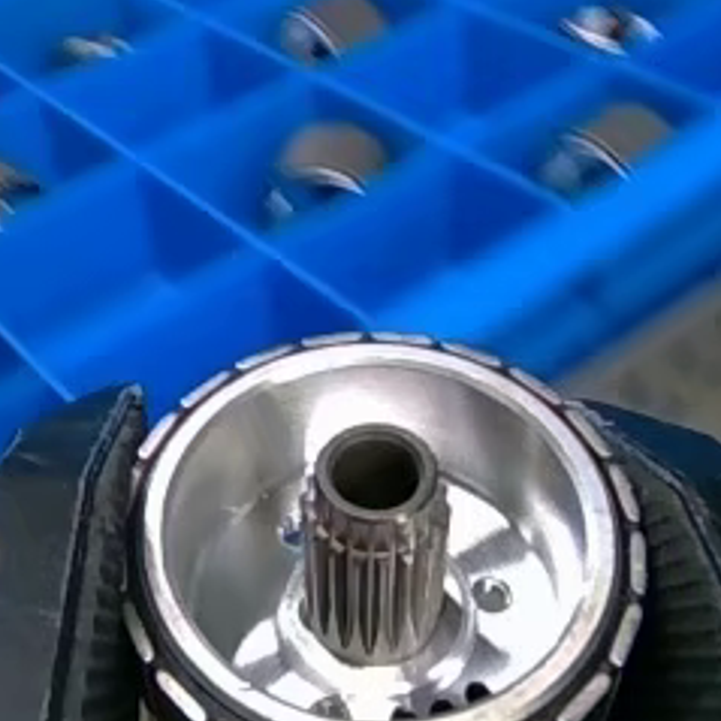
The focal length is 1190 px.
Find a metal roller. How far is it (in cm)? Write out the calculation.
Position in the image: (390, 562)
Endpoints: (135, 604), (635, 629)
Apparent size = √((635 − 135)² + (629 − 604)²) = 501 px
True size ≈ 3.3 cm
Distance = focal length × true size / apparent size = 1190 × 3.3 / 501 = 7.8 cm
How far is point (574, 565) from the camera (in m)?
0.08
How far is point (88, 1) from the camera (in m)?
0.38
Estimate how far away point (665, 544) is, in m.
0.08
